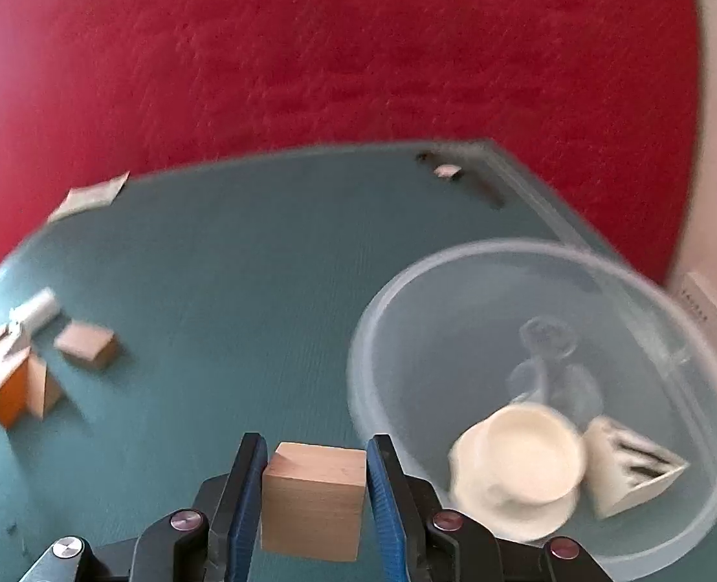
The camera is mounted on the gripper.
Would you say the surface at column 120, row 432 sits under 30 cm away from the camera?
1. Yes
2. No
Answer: 1
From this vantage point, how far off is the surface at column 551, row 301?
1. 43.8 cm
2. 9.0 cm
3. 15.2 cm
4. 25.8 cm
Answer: 4
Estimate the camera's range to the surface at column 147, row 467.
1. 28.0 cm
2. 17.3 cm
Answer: 2
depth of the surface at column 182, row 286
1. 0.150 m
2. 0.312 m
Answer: 2
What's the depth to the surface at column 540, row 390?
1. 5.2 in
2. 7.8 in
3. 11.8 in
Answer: 2
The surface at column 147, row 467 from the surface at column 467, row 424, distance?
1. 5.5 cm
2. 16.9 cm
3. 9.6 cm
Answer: 2
